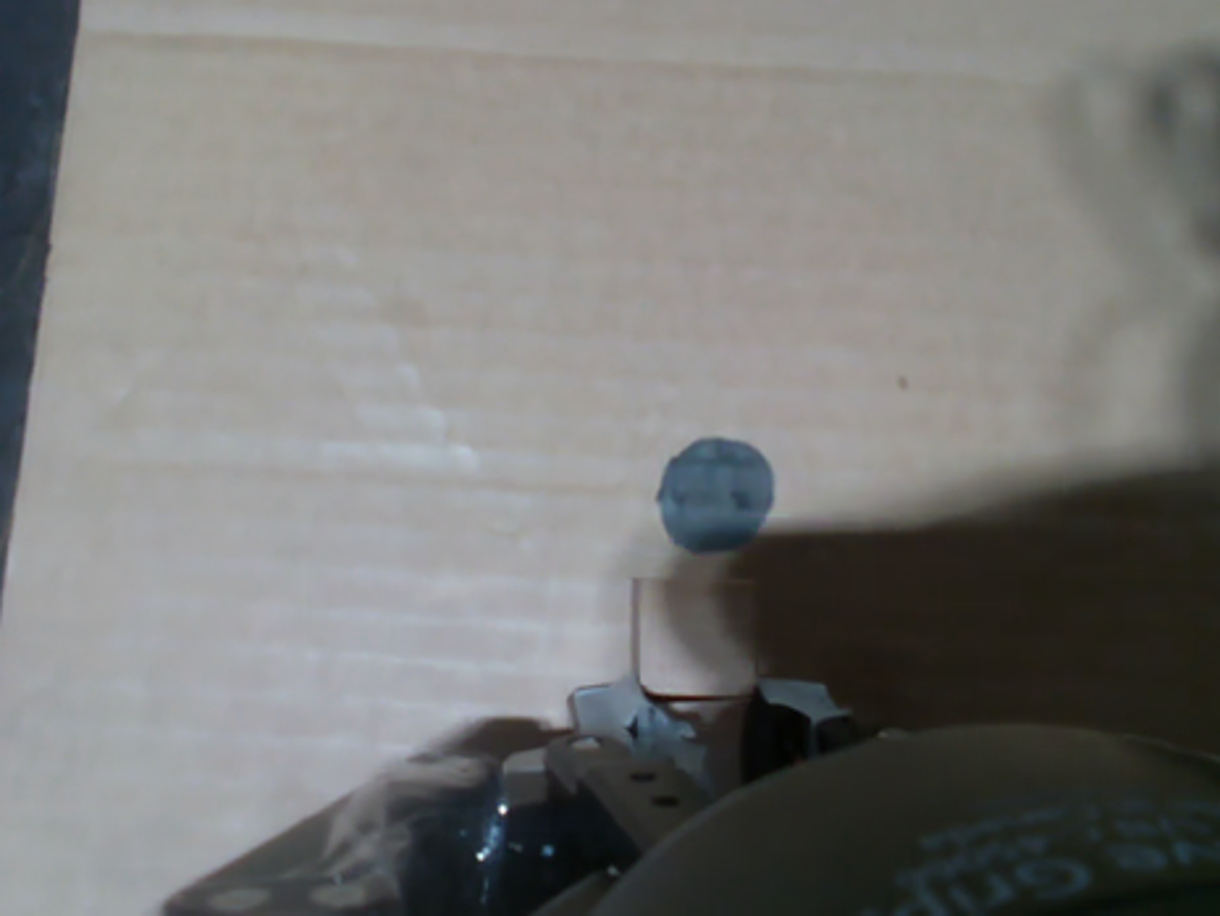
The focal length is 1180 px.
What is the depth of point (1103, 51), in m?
0.241
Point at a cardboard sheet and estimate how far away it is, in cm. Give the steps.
Pixel: (507, 229)
Endpoints: (27, 443), (1195, 443)
Span in the image = 1195 − 27 = 1168 px
Physical span ≈ 22.4 cm
Depth = focal length × physical span / span in the image = 1180 × 22.4 / 1168 = 22.6 cm
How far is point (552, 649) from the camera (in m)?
0.222
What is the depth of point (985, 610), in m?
0.222
